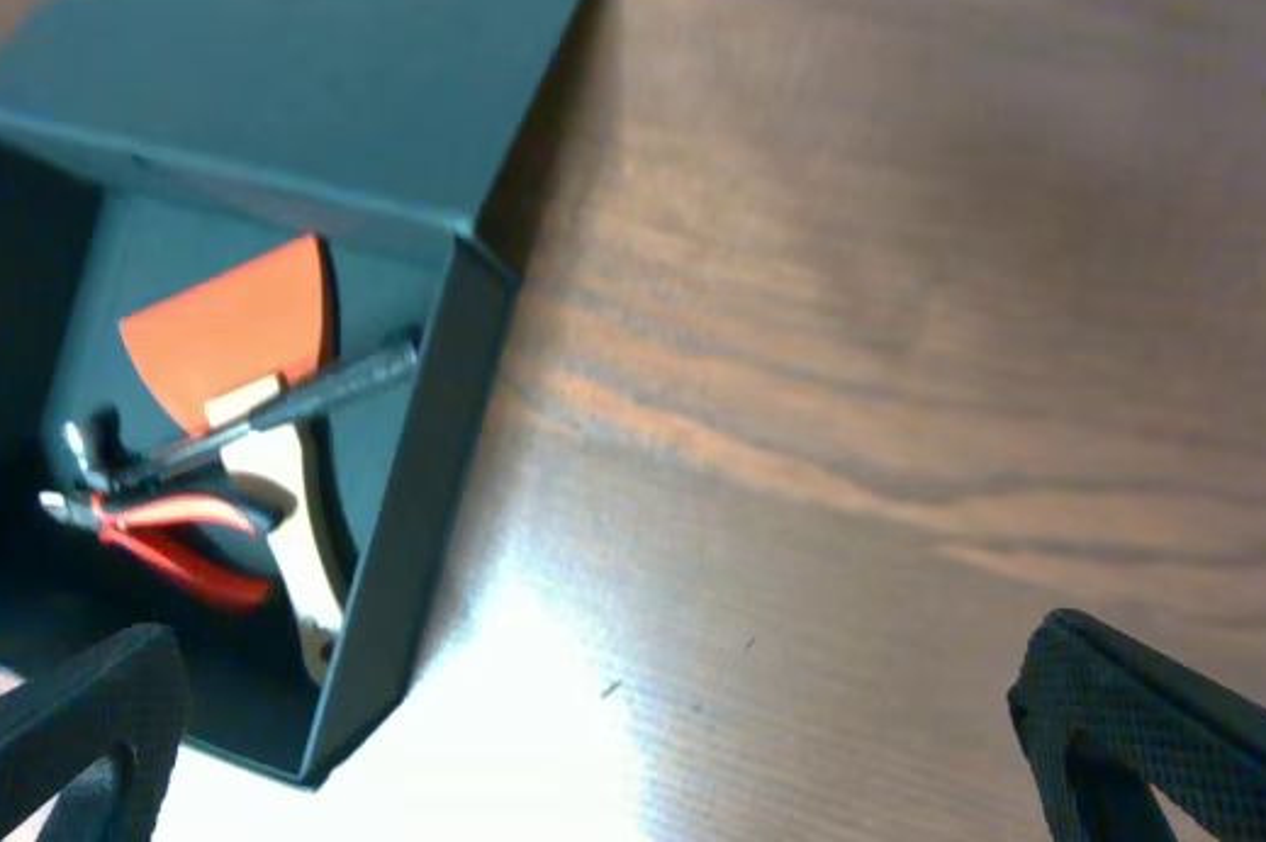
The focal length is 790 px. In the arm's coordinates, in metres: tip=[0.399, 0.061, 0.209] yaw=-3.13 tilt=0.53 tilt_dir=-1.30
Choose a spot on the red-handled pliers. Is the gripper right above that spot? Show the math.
Red-handled pliers: at (130, 524)
Spot straight below the gripper: (636, 535)
Gap right in the picture ~ -0.209 m
Gap up in the picture ~ 0.000 m
Picture right, in the arm's axes = (cos(yaw), sin(yaw)) = (cos(-3.13), sin(-3.13)) = (-1.000, -0.012)
Picture up, in the arm's axes = (-sin(yaw), cos(yaw)) = (0.012, -1.000)
Move = gap right * picture right + gap up * picture up = -0.209 * (-1.000, -0.012) + 0.000 * (0.012, -1.000) = (0.209, 0.003) m
Goal = tip + move = (0.399, 0.061) + (0.209, 0.003) = (0.608, 0.064) m
Distance to move = sqrt(0.209**2 + 0.003**2) = 0.209 m
Lined up (within 0.02 m)? 0.209 >= 0.02, so no
